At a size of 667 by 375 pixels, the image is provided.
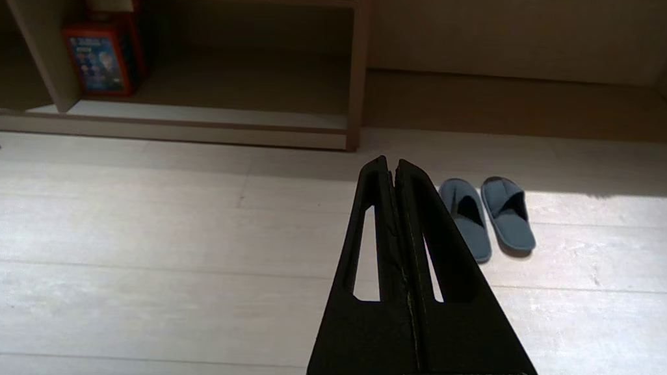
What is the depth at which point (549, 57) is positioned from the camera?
1516 mm

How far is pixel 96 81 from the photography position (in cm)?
123.6

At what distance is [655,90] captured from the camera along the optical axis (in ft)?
5.058

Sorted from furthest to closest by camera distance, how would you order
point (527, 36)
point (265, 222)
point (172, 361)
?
point (527, 36), point (265, 222), point (172, 361)

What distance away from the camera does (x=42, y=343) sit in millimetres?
771

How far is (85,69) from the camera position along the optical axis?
1214 mm

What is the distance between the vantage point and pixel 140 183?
1.101m

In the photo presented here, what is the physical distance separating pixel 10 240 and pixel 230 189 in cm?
47.5

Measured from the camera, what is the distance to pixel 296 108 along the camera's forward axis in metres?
1.248

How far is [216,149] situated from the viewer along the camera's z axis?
121.4 cm

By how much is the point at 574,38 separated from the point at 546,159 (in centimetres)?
57.6

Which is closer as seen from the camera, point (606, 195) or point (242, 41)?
point (606, 195)

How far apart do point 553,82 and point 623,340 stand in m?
1.090

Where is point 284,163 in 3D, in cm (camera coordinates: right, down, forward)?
(-13.5, -6.8, 117.8)

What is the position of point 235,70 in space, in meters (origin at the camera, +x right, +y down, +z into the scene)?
(-0.322, -0.387, 1.402)

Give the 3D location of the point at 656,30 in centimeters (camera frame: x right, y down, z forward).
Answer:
(116.1, -56.4, 142.0)

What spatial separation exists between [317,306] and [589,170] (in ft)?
2.954

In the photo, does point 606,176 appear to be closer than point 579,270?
No

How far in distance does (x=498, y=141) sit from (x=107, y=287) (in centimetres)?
110.4

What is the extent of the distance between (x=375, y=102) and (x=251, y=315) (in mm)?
852

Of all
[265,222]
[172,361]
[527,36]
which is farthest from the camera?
[527,36]

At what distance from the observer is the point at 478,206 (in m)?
1.003
